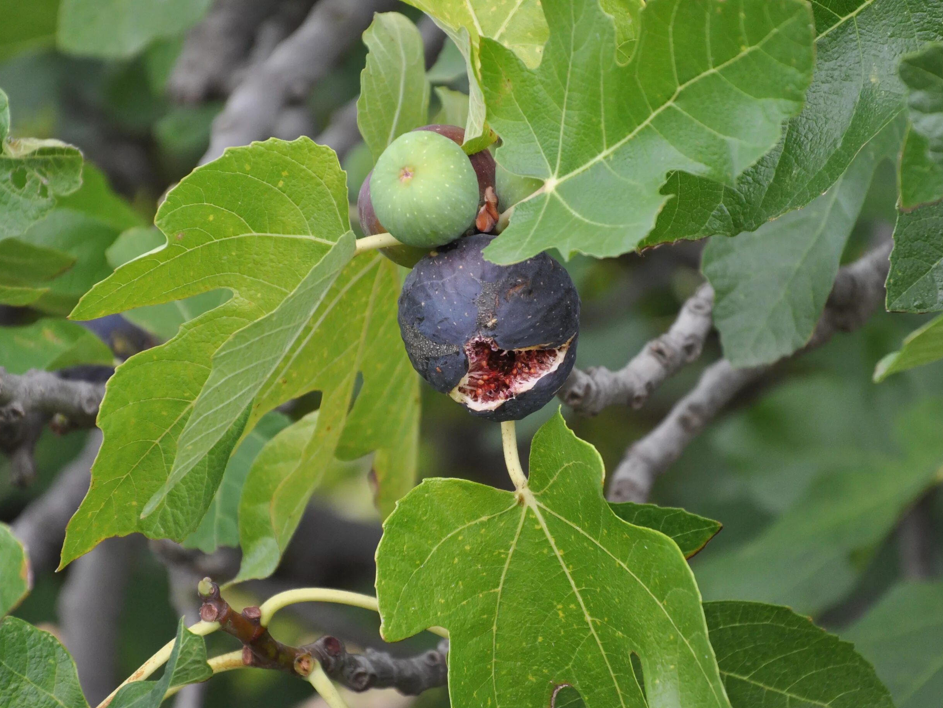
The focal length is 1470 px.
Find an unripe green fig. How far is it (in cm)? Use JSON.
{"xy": [424, 190], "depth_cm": 33.3}
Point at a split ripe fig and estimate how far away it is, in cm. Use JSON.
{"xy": [491, 328], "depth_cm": 33.4}
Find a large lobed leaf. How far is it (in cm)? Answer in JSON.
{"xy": [247, 351], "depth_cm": 32.9}
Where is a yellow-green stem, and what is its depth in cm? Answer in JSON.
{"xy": [324, 599], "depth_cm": 38.0}
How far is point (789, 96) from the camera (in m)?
0.31
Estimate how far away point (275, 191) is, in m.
0.34
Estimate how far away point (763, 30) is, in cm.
30.5
